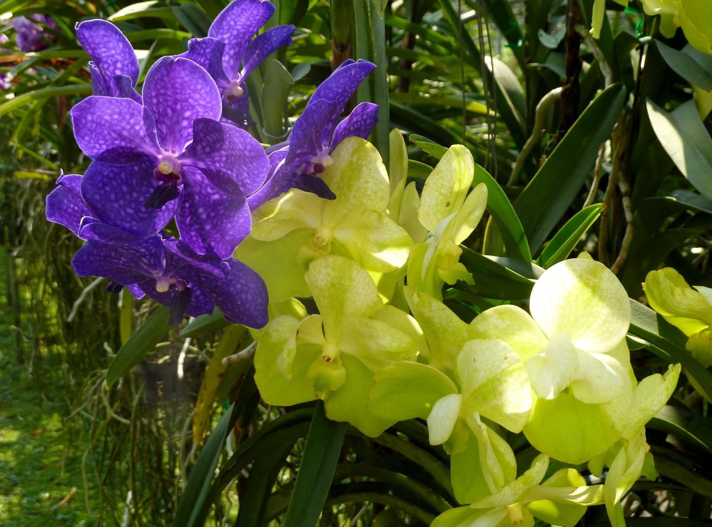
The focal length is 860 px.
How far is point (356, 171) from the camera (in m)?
0.427
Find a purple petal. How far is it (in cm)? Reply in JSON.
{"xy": [125, 197], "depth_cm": 39.1}
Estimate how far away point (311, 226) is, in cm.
44.1
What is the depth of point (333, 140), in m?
0.436
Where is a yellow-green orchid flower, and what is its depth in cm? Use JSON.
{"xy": [458, 396], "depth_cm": 37.8}
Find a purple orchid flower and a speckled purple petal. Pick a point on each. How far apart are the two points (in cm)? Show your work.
Purple orchid flower: at (171, 157), depth ≈ 39.2 cm
Speckled purple petal: at (179, 100), depth ≈ 38.1 cm
Gap in the image plane ≈ 2.5 cm
Depth gap = 39.2 - 38.1 = 1.1 cm
Straight-line distance = sqrt(gap in the image plane^2 + depth gap^2) = sqrt(2.5^2 + 1.1^2) = 2.7 cm
